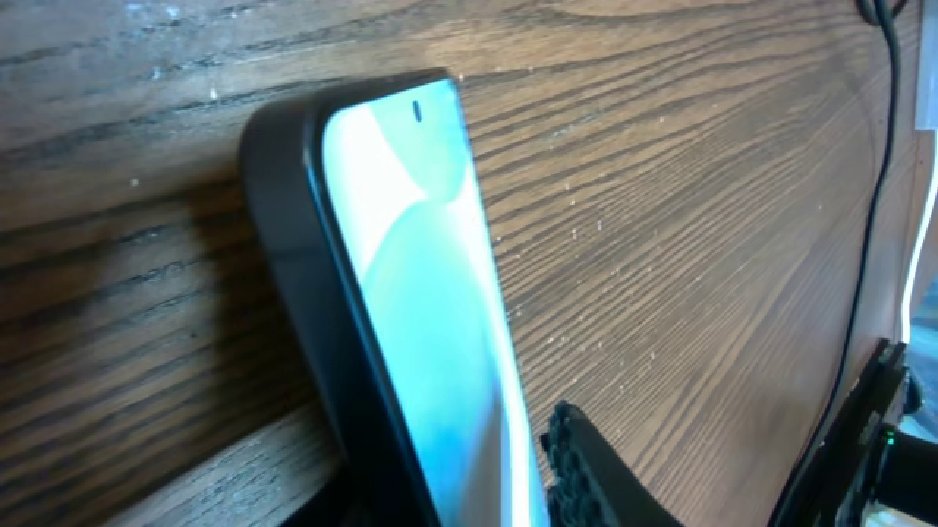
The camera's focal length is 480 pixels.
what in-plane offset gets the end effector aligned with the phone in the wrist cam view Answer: Left 0.8 centimeters; up 2.9 centimeters
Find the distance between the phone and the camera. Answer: Approx. 7.1 centimeters
